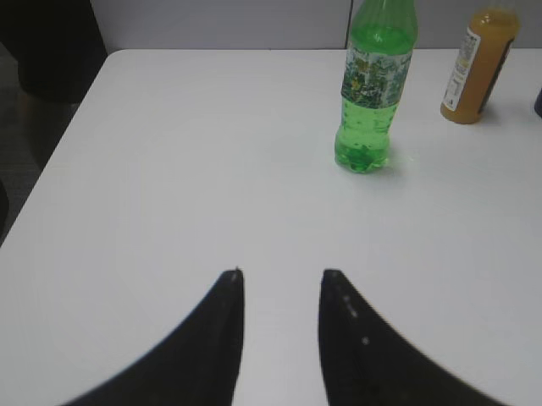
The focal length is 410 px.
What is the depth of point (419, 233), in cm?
44.7
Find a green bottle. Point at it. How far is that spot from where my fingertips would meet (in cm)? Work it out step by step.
Where the fingertips would meet: at (281, 303), depth ≈ 12.0 cm
Green bottle: at (384, 24), depth ≈ 37.5 cm
Forward = object depth - fingertip depth = 37.5 - 12.0 = 25.5 cm
Right of the fingertips ≈ 9.8 cm
Down from the fingertips ≈ -18.2 cm
Total distance = √(forward² + right² + down²) = √(25.5² + 9.8² + (-18.2)²) = 32.8 cm
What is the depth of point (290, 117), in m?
0.579
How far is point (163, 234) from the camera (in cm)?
43.4
